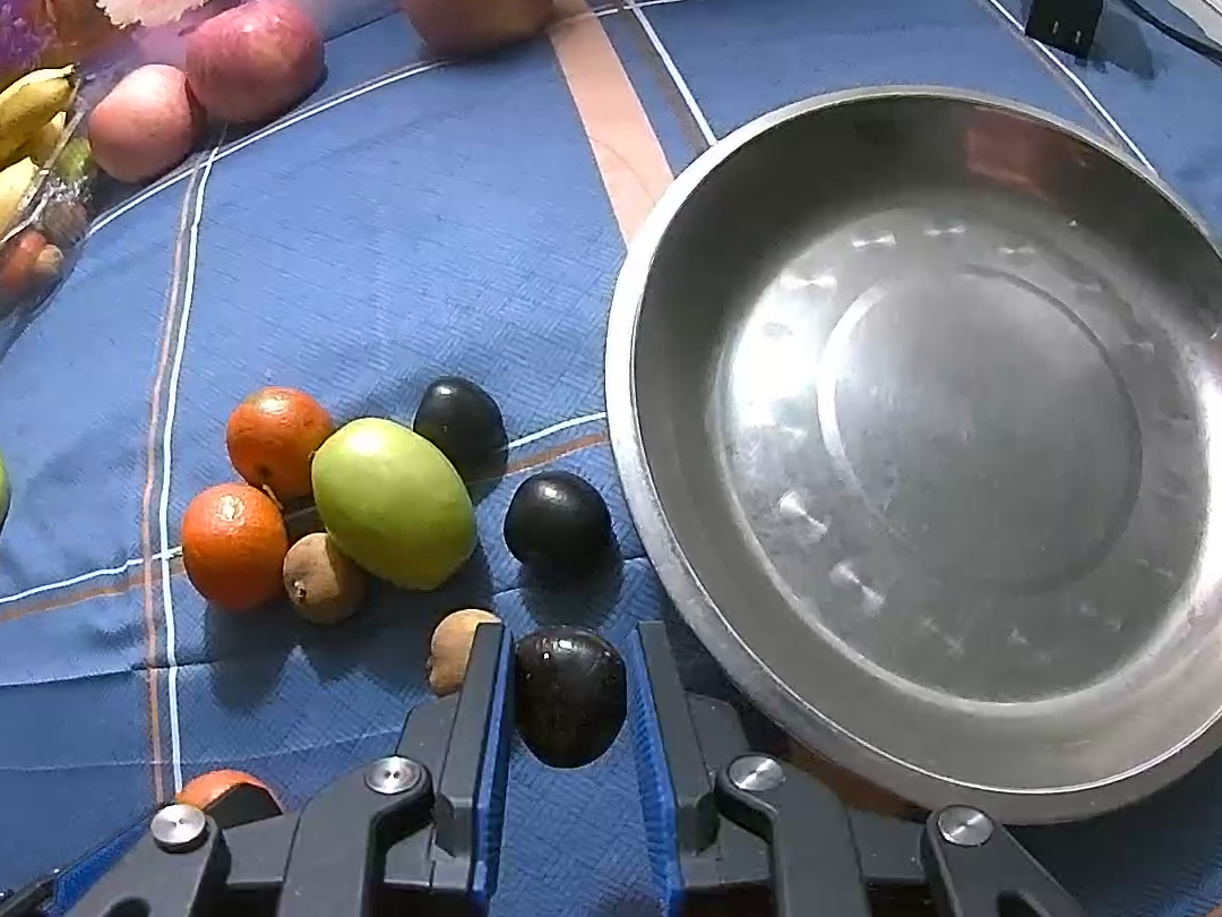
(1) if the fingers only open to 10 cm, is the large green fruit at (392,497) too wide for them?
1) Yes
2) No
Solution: 2)
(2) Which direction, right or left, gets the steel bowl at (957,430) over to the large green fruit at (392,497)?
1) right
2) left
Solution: 2)
